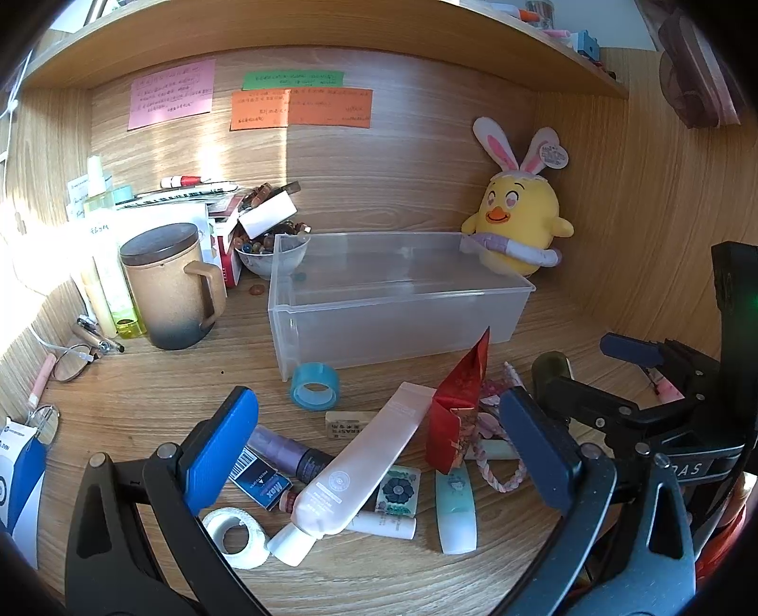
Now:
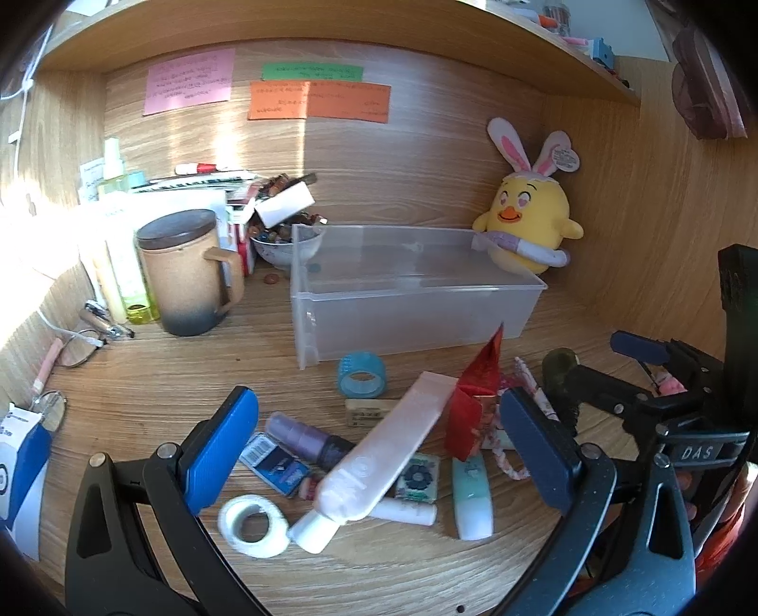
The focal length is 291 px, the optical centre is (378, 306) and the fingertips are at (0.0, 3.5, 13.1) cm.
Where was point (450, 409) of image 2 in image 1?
[429, 421]
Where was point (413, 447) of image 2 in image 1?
[392, 459]
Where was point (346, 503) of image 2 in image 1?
[323, 517]
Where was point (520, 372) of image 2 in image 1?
[509, 378]
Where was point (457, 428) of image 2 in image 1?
[437, 440]
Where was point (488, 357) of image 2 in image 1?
[471, 365]
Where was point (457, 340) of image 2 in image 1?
[444, 347]
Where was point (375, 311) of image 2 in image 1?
[356, 321]
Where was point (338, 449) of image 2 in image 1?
[315, 463]
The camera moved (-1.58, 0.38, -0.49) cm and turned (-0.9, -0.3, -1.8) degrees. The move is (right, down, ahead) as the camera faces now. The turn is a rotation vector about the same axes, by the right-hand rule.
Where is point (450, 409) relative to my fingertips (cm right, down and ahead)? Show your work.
Same point in image 1: (429, 421)
Lens distortion: too large to triangulate
Depth ~ 17.0 cm
Right of the camera ~ 4.5 cm
Down from the camera ~ 6.4 cm
Offset = (right, down, depth) - fingertips = (4.5, 6.4, 17.0) - (0.0, 3.5, 13.1) = (4.5, 2.9, 3.9) cm
Between the fingers? no
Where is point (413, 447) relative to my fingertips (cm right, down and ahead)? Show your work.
Same point in image 1: (392, 459)
Lens distortion: too large to triangulate
Depth ~ 15.9 cm
Right of the camera ~ 2.1 cm
Down from the camera ~ 8.4 cm
Offset = (right, down, depth) - fingertips = (2.1, 8.4, 15.9) - (0.0, 3.5, 13.1) = (2.1, 4.9, 2.8) cm
Between the fingers? no
